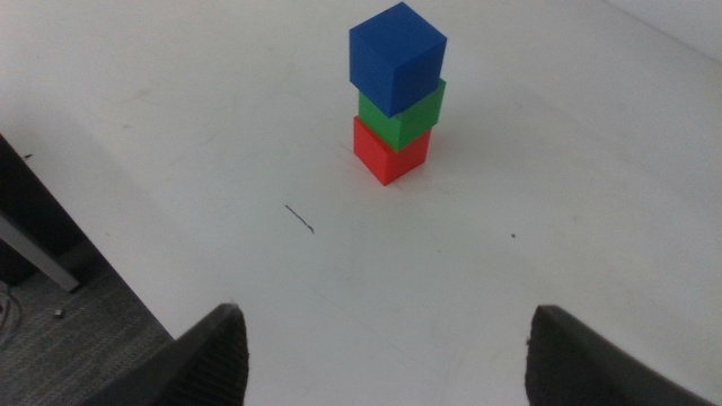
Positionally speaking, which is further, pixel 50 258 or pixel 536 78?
pixel 50 258

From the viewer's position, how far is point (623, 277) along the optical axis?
435 mm

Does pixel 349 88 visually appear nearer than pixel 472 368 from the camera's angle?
No

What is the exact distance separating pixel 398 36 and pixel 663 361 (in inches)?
12.70

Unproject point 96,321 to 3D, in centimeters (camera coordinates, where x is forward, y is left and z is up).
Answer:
(124.1, 64.1, -29.0)

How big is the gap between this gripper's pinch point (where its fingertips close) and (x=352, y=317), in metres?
0.302

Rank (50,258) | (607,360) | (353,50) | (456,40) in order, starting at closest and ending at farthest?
(607,360), (353,50), (456,40), (50,258)

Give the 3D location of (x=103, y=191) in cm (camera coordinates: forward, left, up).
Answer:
(47.1, 23.7, 1.0)

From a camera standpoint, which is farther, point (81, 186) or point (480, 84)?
point (480, 84)

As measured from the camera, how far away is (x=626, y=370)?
86 mm

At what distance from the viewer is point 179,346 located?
0.303 feet

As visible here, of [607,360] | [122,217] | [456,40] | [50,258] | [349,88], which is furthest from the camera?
[50,258]

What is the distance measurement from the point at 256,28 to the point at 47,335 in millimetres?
1038

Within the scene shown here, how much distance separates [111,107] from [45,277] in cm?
99.1

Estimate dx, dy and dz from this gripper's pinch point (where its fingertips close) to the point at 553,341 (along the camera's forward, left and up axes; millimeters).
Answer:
(-16, -32, 4)

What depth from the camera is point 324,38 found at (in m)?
0.571

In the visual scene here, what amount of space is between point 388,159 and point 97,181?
0.271 meters

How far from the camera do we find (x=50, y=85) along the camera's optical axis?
53.5 centimetres

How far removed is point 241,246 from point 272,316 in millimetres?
70

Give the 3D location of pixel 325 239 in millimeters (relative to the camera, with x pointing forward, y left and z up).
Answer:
(448, 32, -33)

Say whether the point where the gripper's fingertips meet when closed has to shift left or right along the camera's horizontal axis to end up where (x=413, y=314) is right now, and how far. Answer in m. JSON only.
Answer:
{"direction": "right", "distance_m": 0.036}

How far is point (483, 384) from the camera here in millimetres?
388

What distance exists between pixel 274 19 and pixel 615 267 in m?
0.438

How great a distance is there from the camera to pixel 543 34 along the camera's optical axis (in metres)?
0.579

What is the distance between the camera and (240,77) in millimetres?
542

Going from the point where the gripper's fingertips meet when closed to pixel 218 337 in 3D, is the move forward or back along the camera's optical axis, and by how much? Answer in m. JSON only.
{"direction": "back", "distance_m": 0.020}

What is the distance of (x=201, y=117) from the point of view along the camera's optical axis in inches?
20.27
